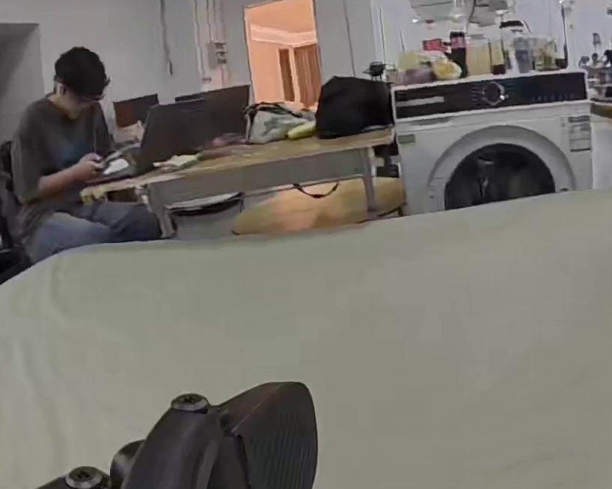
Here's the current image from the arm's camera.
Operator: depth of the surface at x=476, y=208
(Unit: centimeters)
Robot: Estimated at 88.7 centimeters.
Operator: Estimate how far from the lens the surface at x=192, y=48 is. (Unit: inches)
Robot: That's 223.2 inches.
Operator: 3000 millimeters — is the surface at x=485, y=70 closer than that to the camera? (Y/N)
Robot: Y.
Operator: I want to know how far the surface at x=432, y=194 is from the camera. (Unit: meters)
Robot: Roughly 1.238 meters from the viewpoint.
